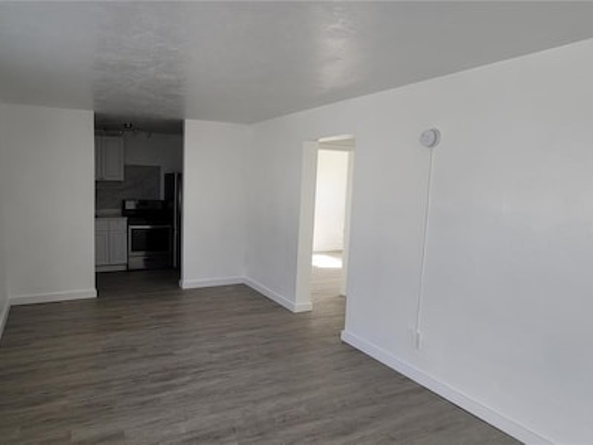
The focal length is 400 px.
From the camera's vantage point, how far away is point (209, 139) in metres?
5.06

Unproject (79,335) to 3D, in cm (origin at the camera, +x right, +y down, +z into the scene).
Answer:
(-197, 103, 339)

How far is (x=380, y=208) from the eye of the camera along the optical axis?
3.46 meters

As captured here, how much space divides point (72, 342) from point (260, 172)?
9.61 feet

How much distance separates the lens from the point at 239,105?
3937 millimetres

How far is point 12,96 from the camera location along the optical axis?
3.38 meters

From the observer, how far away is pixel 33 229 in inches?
159

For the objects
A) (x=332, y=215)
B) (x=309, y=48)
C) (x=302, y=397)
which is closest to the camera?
(x=309, y=48)

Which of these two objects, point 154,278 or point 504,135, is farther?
point 154,278

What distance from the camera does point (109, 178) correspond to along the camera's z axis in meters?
5.99

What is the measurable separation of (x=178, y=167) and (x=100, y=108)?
2823 millimetres

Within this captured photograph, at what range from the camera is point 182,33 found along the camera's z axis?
6.40ft

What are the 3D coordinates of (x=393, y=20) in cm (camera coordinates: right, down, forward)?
(41, -90, 190)

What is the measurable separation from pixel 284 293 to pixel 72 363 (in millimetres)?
2454

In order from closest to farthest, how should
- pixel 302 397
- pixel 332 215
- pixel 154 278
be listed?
1. pixel 302 397
2. pixel 154 278
3. pixel 332 215

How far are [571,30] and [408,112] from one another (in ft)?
3.75

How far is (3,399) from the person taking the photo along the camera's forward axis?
2303 millimetres

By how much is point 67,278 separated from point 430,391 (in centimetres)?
380

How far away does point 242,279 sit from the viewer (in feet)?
18.2

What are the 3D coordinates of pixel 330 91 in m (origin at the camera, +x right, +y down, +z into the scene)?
(0.25, -1.06, 3.38)

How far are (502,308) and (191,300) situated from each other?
3.16m

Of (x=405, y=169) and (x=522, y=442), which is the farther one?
(x=405, y=169)

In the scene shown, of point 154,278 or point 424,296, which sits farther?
point 154,278
